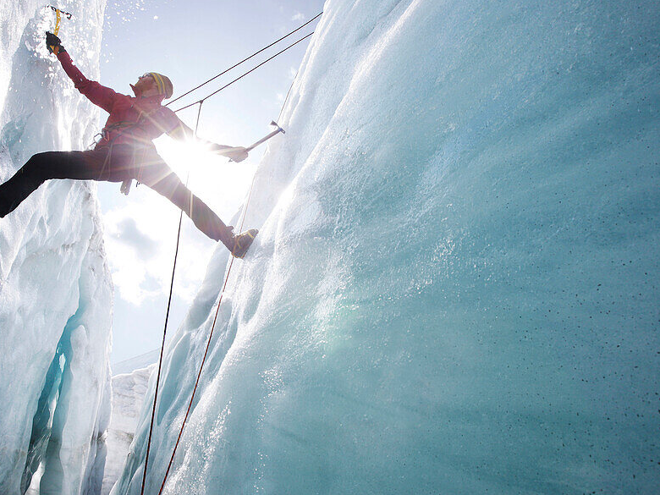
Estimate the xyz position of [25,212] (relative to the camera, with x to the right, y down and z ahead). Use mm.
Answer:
(-2901, -331, 2913)

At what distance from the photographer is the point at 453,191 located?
1.31 meters

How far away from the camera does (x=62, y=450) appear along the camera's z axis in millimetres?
5337

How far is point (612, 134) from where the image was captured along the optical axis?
1070mm

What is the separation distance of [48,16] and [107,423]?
32.4 feet

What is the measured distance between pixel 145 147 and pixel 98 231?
16.1ft

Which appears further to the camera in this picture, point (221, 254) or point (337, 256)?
point (221, 254)

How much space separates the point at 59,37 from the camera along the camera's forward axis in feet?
9.19

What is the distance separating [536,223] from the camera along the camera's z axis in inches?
43.8

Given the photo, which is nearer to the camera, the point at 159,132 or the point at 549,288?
the point at 549,288

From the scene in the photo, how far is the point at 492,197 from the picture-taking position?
1.21 metres

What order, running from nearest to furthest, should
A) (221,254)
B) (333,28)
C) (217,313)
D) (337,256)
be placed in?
(337,256) < (217,313) < (333,28) < (221,254)

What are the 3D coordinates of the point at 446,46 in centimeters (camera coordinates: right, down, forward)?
(48, -88, 161)

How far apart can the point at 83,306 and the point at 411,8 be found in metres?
7.14

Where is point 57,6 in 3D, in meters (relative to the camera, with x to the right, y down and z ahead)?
(-2.58, -2.28, 2.91)

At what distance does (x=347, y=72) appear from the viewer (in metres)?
2.71

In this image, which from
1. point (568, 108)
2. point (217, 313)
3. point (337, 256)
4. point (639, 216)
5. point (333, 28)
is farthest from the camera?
point (333, 28)

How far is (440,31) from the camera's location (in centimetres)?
167

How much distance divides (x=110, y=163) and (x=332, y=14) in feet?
9.38

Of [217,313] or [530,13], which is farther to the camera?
[217,313]

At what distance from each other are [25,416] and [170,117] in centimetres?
492

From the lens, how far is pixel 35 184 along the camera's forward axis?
1805mm

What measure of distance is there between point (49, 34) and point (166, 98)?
1.15 m
